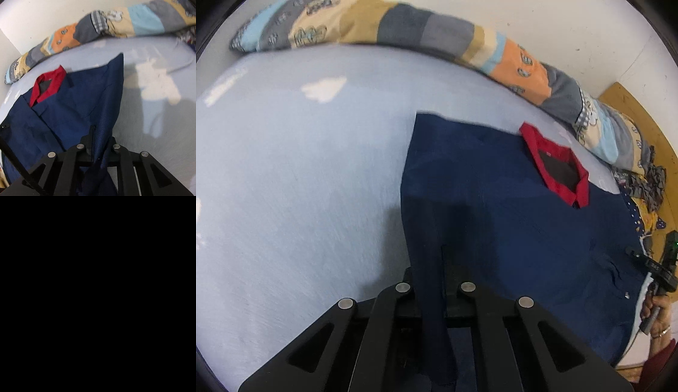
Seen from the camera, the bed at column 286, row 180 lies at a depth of 121 mm.
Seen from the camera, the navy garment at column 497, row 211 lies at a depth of 160 mm.
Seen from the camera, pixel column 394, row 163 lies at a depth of 165 mm.
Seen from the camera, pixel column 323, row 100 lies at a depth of 182 mm.
